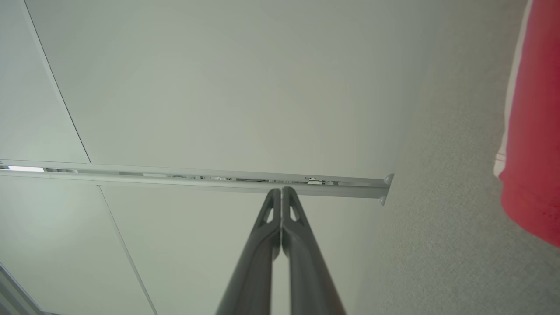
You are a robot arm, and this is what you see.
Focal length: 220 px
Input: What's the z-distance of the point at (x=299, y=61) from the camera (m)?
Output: 0.54 m.
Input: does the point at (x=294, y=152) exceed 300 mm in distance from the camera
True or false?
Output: True.
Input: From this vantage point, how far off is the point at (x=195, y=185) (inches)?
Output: 29 in.
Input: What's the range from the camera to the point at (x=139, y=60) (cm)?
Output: 57 cm.
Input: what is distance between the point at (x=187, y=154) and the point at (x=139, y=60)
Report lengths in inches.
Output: 11 in.
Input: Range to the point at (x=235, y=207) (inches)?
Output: 31 in.
